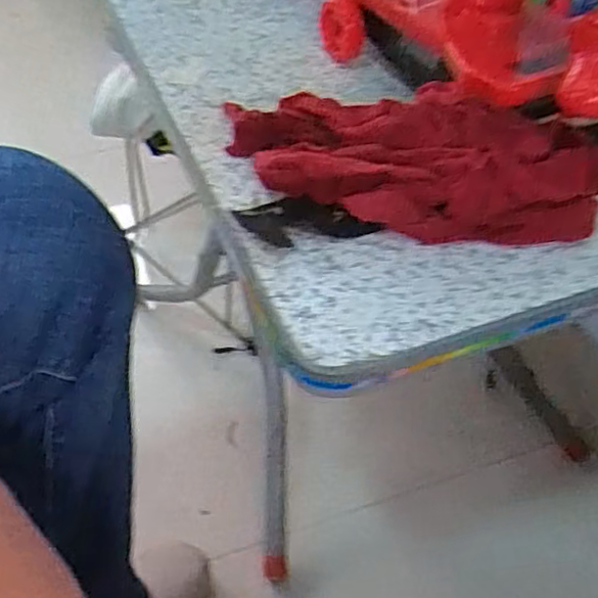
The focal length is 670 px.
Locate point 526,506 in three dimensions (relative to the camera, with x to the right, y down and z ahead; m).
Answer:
(0.234, 0.213, 0.692)

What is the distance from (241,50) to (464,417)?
48.0 cm

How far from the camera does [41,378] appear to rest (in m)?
0.323

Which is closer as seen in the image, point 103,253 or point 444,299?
point 444,299

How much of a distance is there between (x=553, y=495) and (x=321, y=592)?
0.860 ft

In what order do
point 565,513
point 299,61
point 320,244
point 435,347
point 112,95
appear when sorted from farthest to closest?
point 112,95 > point 565,513 > point 299,61 > point 320,244 > point 435,347

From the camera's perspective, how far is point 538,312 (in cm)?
30.0

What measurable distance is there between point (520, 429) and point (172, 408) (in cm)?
39.8

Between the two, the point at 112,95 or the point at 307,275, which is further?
the point at 112,95

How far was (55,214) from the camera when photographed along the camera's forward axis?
31.8 centimetres

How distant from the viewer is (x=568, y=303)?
303mm

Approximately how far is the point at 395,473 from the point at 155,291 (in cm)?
36.5

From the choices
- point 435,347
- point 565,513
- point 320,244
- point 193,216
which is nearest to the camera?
point 435,347

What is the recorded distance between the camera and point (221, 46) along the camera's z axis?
0.450 metres

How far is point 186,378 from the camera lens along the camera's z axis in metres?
0.818

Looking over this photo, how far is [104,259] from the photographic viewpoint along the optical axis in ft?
1.096

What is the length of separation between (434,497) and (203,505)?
9.48 inches

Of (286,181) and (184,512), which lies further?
(184,512)

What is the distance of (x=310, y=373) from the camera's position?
275 millimetres

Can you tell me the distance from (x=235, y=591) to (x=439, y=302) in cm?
44.7

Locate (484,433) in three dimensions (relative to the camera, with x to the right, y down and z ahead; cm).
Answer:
(20.4, 14.9, 74.5)

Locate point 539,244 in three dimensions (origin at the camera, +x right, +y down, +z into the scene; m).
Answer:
(0.113, -0.025, 0.322)

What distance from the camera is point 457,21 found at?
0.382 m
